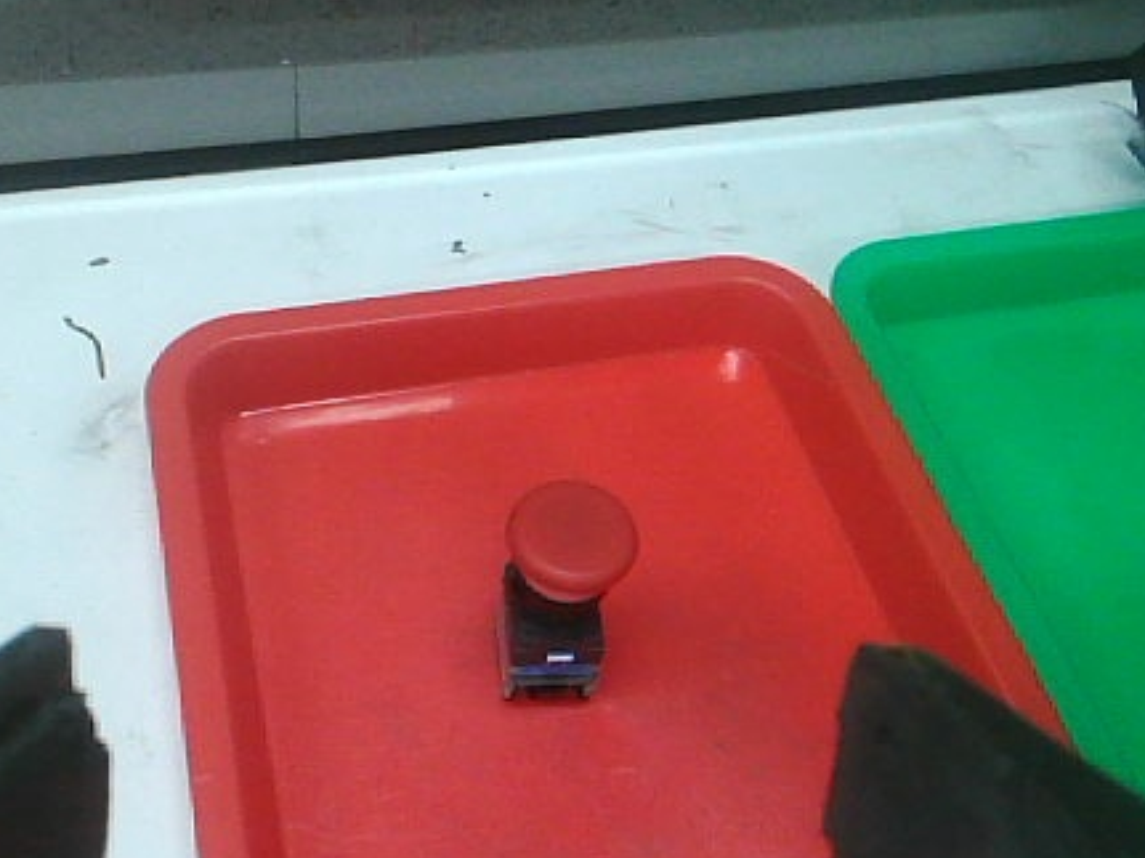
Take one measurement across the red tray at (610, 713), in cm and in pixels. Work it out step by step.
True span ≈ 25.9 cm
Opposite edges: (192, 762), (1028, 666)
Apparent span = sqrt((1028 - 192)^2 + (762 - 666)^2) = 841 px
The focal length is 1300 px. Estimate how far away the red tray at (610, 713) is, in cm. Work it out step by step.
Depth = focal length * true span / apparent span = 1300 * 25.9 / 841 = 40.0 cm
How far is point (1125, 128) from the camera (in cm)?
64.3
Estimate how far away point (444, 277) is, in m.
0.542
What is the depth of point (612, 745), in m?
0.414
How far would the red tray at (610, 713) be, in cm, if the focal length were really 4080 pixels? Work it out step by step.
Depth = focal length * true span / apparent span = 4080 * 25.9 / 841 = 125.7 cm
